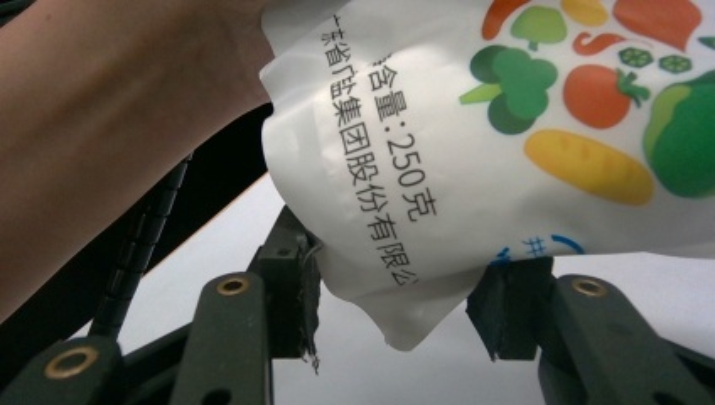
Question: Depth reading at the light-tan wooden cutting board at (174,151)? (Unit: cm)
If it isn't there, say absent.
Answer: absent

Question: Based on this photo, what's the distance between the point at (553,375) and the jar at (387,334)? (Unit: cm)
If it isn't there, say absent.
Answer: absent

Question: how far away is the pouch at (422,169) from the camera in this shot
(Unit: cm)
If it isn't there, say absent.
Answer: 9

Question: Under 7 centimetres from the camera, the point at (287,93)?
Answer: No

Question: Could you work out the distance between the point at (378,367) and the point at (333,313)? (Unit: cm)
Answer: 5

